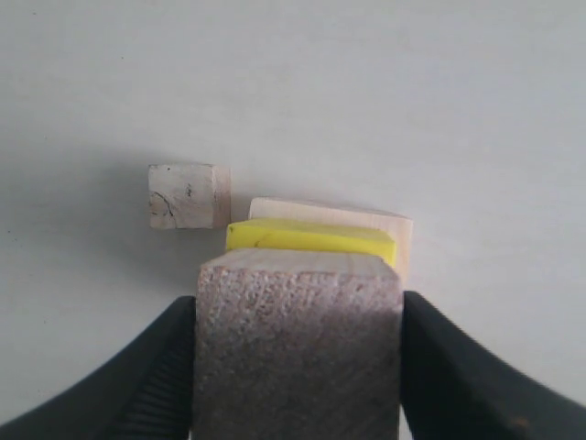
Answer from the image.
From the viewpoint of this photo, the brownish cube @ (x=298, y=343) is 0.101 metres away.
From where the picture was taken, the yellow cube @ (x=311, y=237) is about 0.159 metres away.
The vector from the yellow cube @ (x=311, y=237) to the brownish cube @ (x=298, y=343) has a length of 0.061 metres.
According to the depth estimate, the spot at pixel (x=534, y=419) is 0.062 metres from the camera.
